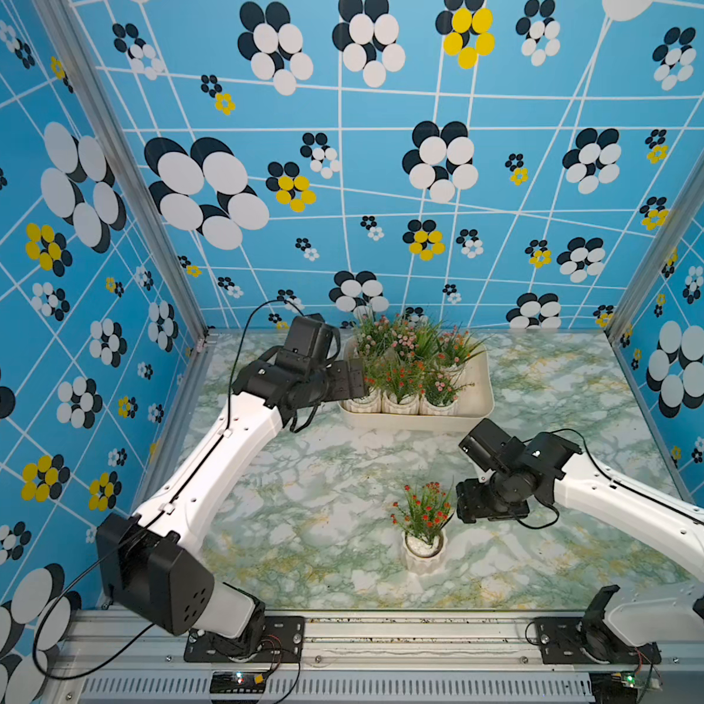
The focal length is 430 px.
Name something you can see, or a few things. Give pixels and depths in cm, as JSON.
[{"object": "middle centre potted gypsophila", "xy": [440, 384], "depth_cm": 93.2}, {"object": "front right pink potted gypsophila", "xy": [418, 342], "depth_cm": 99.8}, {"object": "back left potted gypsophila", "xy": [376, 338], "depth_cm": 102.8}, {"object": "front centre potted gypsophila", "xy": [423, 516], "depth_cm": 73.8}]
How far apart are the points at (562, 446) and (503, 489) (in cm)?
12.1
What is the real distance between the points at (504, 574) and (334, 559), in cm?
33.0
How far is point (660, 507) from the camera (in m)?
0.472
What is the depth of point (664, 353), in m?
1.059
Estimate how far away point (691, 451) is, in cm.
96.0
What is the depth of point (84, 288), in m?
0.805
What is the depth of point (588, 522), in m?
0.888
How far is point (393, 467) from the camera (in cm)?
96.5
